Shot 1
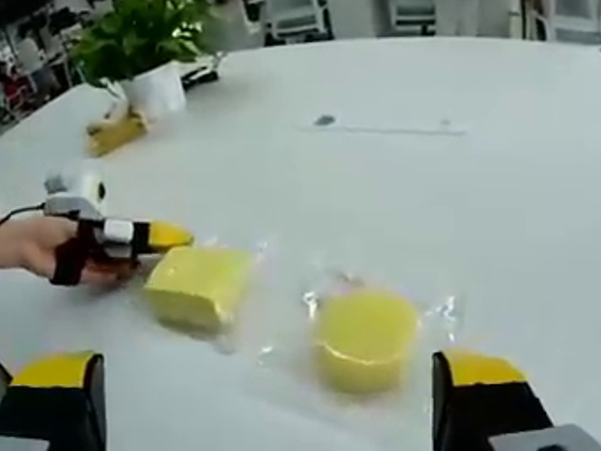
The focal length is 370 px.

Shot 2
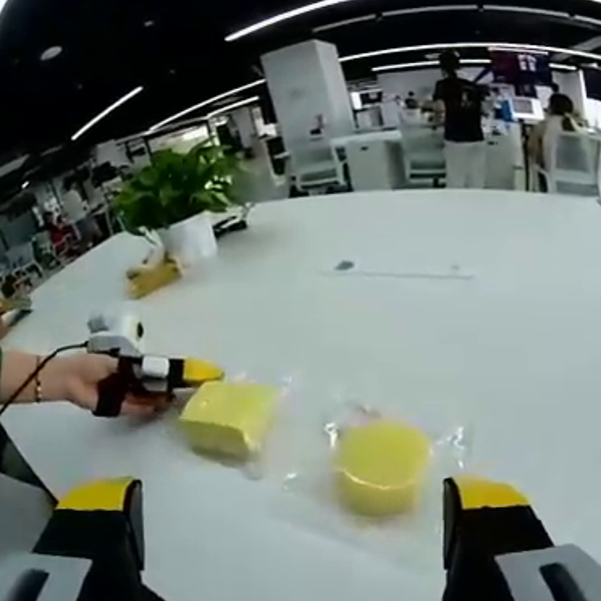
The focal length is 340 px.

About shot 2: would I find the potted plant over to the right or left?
Left.
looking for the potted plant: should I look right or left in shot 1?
Left.
